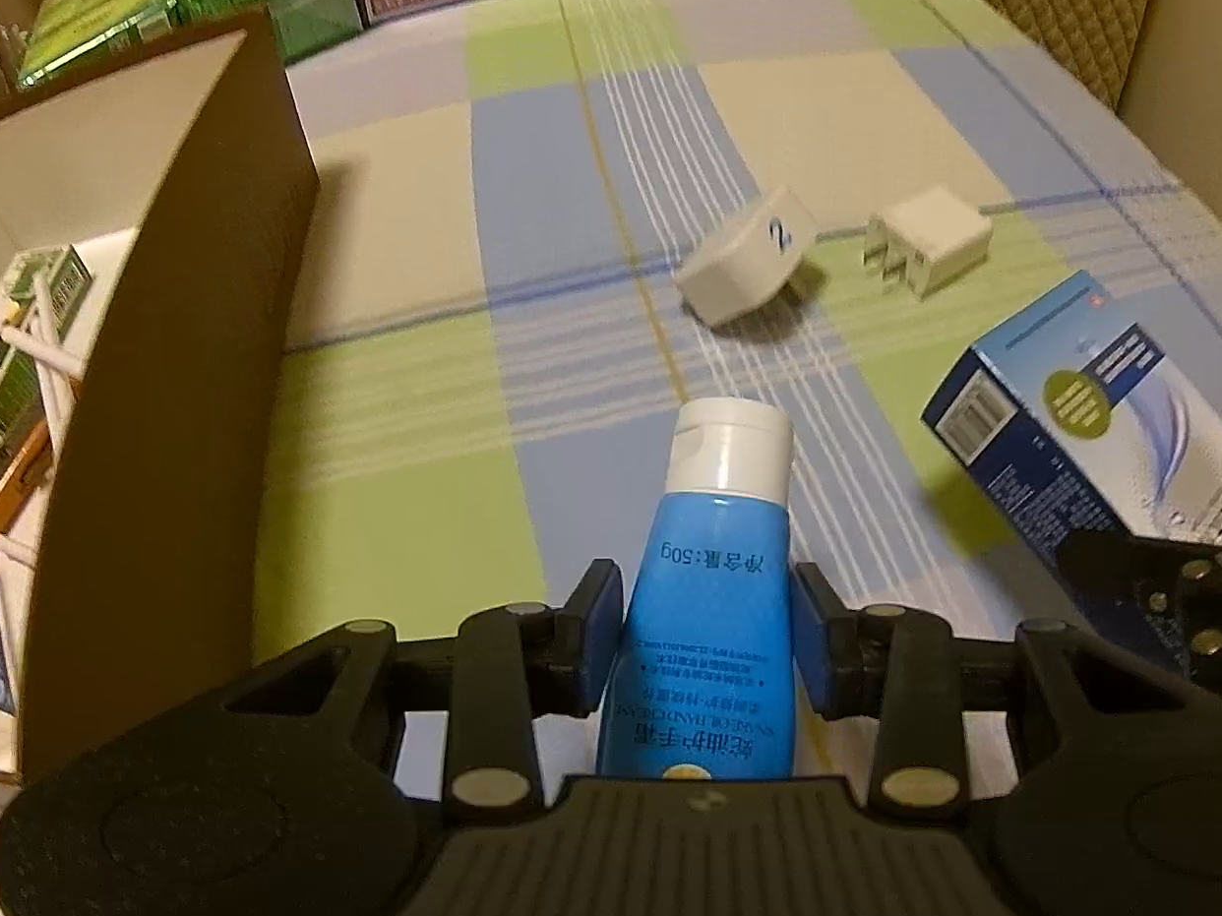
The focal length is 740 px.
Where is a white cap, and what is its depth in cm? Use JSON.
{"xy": [728, 446], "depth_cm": 15.4}
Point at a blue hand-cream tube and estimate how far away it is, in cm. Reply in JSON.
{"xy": [702, 677], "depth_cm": 12.8}
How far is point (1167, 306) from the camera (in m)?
0.35
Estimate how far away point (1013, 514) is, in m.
0.20
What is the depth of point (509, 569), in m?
0.25
